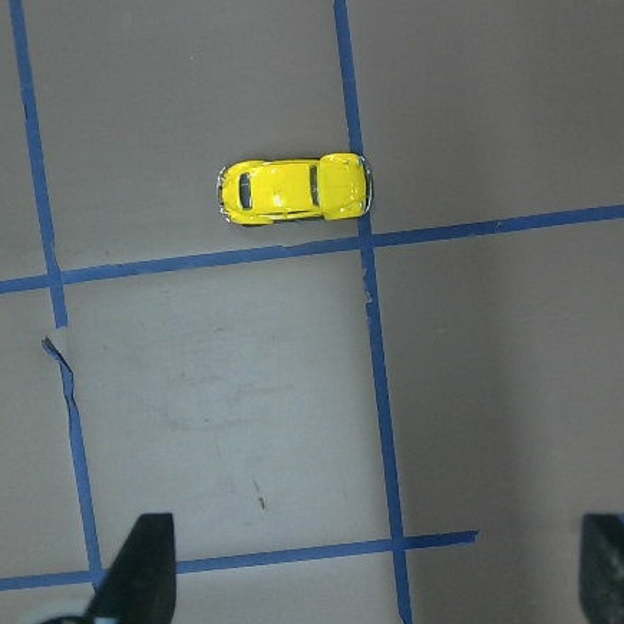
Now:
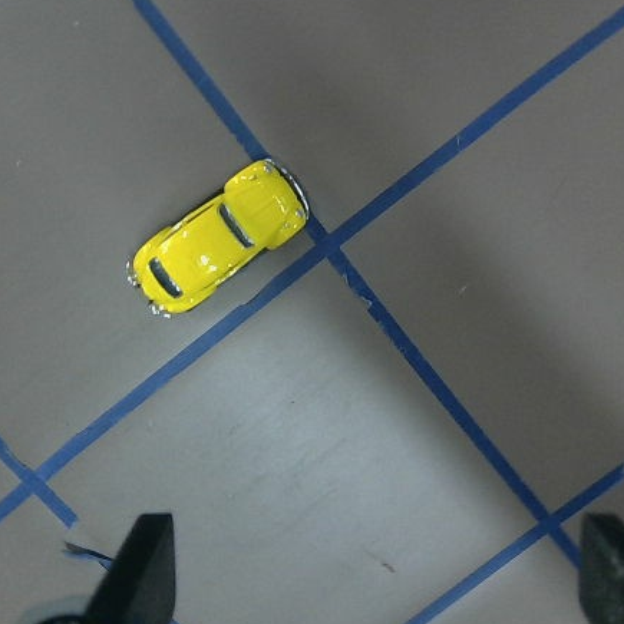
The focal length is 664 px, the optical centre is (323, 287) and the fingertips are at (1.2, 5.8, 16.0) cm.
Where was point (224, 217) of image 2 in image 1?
[311, 175]
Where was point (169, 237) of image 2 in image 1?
[263, 166]
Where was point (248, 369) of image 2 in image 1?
[256, 294]
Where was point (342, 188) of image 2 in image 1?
[400, 208]
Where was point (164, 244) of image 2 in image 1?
[257, 168]
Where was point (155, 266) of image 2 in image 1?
[244, 179]
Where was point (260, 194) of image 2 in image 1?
[343, 175]
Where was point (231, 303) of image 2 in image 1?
[275, 240]
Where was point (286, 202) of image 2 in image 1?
[356, 193]
